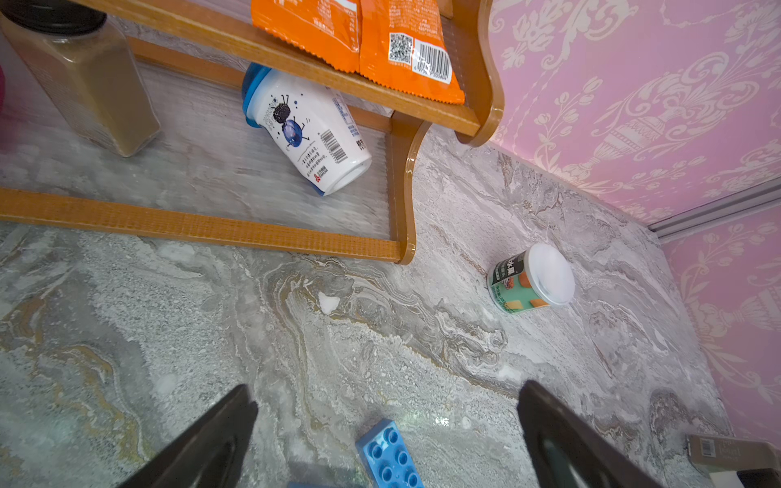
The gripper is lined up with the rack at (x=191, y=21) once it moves 9 cm left and 12 cm up.
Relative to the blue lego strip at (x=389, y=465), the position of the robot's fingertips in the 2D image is higher.
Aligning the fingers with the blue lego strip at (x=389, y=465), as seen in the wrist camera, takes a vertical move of 15 cm down.
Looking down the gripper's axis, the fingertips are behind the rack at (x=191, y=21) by 9 cm.
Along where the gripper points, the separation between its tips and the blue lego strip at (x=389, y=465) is 5 cm.
